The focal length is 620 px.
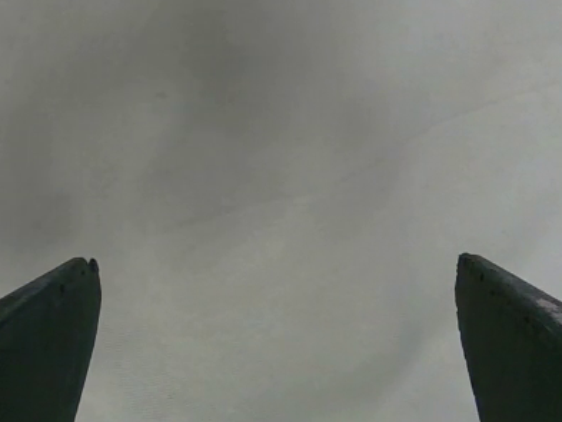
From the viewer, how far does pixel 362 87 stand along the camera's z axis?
17.4 centimetres

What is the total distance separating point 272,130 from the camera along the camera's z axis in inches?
6.70

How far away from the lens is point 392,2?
16.8cm

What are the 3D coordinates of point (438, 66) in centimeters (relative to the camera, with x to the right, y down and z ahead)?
(4.6, -4.2, 17.9)

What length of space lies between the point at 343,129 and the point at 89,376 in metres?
0.102

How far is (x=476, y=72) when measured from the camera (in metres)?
0.183

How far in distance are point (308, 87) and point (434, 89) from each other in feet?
0.130

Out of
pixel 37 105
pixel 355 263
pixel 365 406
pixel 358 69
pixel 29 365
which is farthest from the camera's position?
pixel 365 406

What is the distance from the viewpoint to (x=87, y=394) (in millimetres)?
179

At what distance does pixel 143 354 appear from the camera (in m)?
0.180

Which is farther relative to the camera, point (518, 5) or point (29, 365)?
point (518, 5)

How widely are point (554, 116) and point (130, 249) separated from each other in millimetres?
139

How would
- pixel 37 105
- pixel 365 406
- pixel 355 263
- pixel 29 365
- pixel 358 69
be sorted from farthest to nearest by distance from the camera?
pixel 365 406 → pixel 355 263 → pixel 358 69 → pixel 37 105 → pixel 29 365

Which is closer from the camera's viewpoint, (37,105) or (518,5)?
(37,105)

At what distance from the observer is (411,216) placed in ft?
0.634

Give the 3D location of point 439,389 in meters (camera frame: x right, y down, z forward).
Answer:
(0.057, 0.064, 0.222)

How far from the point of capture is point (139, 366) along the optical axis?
18.2 centimetres

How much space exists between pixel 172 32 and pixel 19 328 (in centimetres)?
8.2

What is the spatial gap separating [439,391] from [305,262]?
7.8 centimetres

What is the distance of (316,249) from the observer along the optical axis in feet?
0.613

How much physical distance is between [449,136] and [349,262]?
4.9 centimetres

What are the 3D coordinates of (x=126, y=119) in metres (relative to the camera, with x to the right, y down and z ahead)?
(-0.039, -0.023, 0.157)
